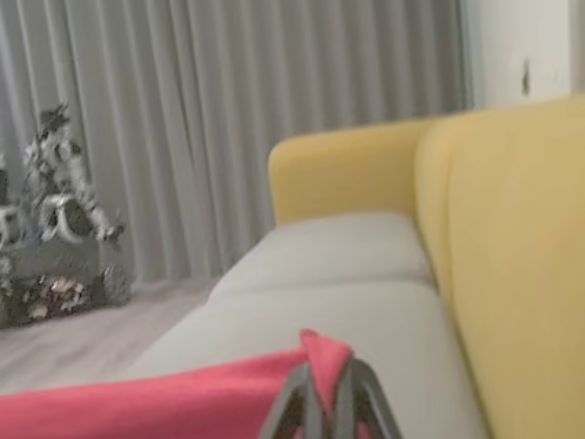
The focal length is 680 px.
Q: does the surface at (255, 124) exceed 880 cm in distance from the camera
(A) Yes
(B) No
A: B
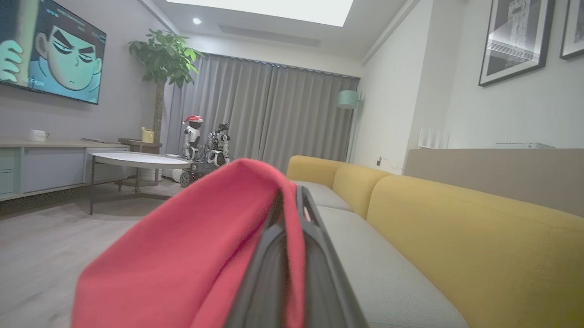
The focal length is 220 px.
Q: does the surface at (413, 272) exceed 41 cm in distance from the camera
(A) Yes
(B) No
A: A
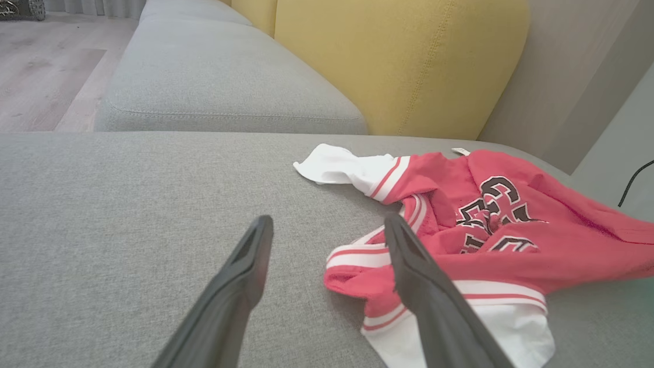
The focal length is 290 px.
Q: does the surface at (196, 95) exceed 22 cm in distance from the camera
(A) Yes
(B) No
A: A
